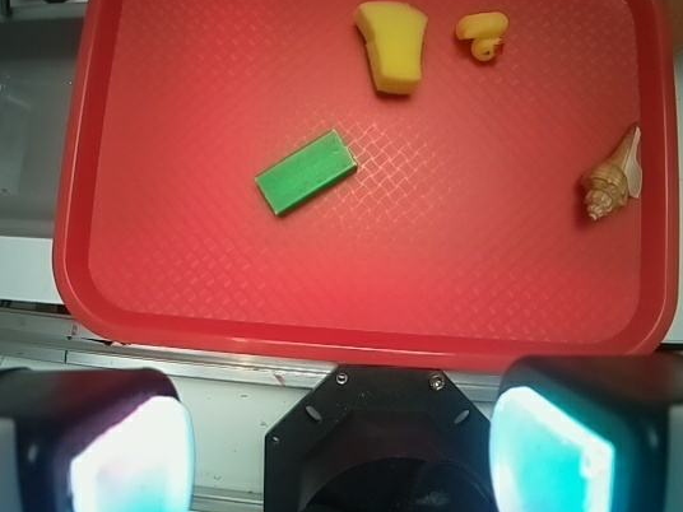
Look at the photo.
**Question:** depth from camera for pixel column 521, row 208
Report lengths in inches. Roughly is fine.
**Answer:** 11 in

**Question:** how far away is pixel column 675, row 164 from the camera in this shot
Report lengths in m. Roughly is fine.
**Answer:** 0.26 m

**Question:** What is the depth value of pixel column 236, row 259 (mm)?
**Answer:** 274 mm

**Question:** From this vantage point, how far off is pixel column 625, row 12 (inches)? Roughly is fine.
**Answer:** 11 in

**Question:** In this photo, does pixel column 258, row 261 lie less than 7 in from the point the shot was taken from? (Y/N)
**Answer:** N

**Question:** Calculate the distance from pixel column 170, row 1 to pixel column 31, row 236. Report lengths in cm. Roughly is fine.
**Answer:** 19 cm

